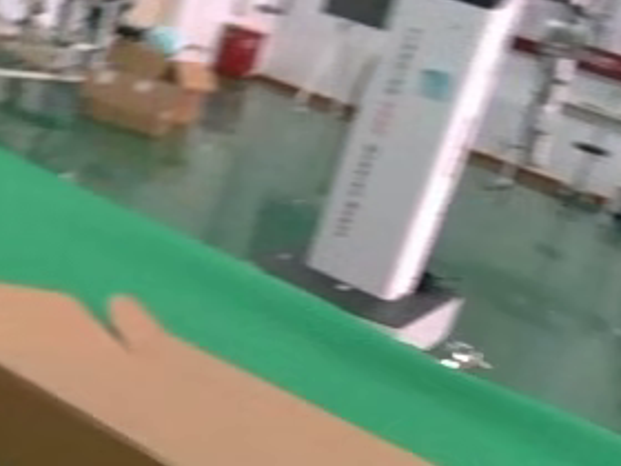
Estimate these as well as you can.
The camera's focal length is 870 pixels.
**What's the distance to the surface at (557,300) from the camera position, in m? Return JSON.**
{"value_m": 4.051}

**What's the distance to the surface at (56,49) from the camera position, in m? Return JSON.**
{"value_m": 5.249}

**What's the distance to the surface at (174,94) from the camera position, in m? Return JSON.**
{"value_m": 5.054}

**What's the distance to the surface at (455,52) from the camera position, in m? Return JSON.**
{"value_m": 2.363}

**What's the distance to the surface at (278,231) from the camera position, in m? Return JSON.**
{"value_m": 3.806}

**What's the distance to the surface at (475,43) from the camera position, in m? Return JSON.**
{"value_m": 2.346}

